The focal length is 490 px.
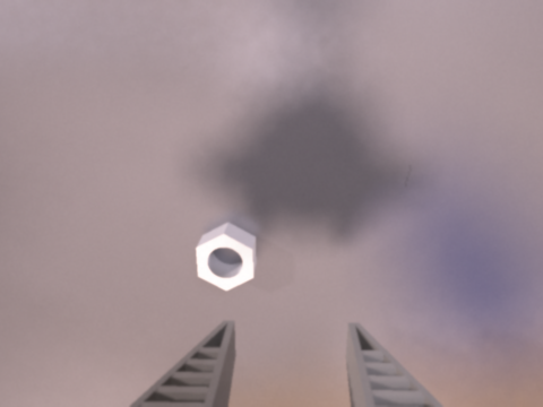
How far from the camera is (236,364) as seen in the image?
168mm

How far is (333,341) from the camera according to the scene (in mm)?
162

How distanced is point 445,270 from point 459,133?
0.043 m

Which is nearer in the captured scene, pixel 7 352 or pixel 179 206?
pixel 179 206

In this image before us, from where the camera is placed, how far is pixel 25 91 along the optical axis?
0.451ft

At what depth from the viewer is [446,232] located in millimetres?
143

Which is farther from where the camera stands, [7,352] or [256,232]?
[7,352]

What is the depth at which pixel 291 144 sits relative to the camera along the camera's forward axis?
0.449ft

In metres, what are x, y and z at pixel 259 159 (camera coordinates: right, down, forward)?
(-0.003, -0.012, 0.139)

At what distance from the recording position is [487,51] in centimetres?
12.3

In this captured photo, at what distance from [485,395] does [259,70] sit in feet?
0.431

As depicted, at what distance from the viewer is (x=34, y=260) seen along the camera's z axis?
15.9 cm

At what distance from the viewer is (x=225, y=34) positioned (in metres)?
0.127

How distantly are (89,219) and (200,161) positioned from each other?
40 millimetres

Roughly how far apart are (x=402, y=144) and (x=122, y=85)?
0.077m

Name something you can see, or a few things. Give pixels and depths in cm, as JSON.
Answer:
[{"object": "nut", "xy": [222, 269], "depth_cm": 15.0}]

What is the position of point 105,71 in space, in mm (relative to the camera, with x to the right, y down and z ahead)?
(-44, -35, 133)
